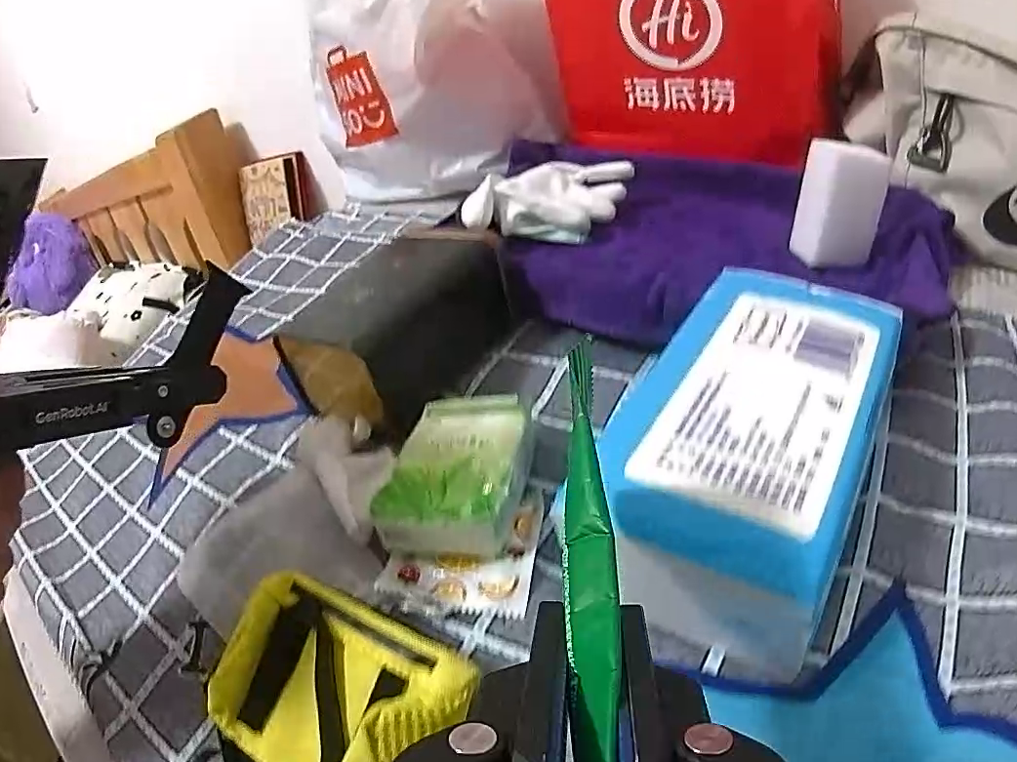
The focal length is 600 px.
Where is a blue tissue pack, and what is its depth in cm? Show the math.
Position in the image: (737, 449)
Edges: (606, 426), (856, 500)
Span in pixels = sqrt((856 - 606)**2 + (500 - 426)**2) = 261 px
Actual span ~ 8.8 cm
Distance from the camera = focal length * actual span / span in pixels = 600 * 8.8 / 261 = 20.2 cm
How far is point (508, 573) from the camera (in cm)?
23.2
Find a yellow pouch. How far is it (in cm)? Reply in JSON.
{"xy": [363, 687], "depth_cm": 19.3}
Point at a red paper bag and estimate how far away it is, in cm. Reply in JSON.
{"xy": [694, 4], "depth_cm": 34.8}
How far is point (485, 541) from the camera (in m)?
0.23
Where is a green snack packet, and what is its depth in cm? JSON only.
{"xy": [590, 594], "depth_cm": 10.4}
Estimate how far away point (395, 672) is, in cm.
19.3
